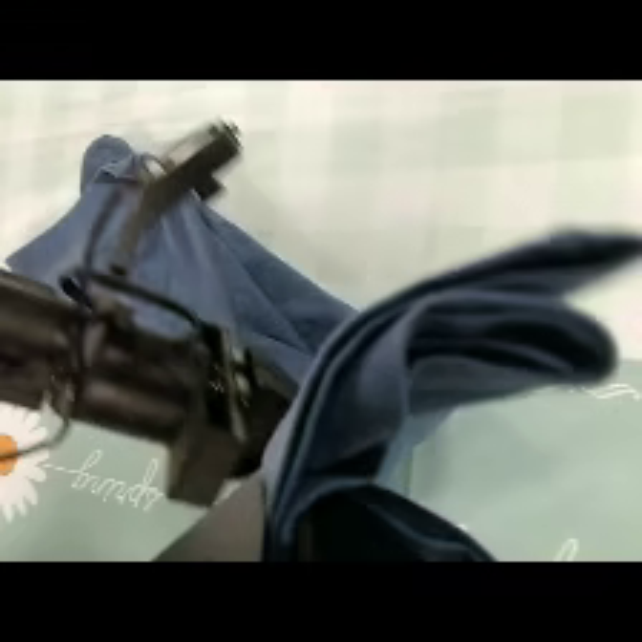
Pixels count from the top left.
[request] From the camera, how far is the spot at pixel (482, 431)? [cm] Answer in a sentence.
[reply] The spot at pixel (482, 431) is at a depth of 42.2 cm.
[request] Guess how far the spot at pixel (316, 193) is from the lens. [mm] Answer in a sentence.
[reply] In this image, the depth of the spot at pixel (316, 193) is roughly 495 mm.
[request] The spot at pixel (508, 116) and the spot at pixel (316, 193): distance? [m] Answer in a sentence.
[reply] Measured in 3D, the distance from the spot at pixel (508, 116) to the spot at pixel (316, 193) is 0.142 m.
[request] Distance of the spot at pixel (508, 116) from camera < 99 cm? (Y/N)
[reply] Y.
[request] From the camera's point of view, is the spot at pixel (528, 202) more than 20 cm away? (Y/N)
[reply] Y.
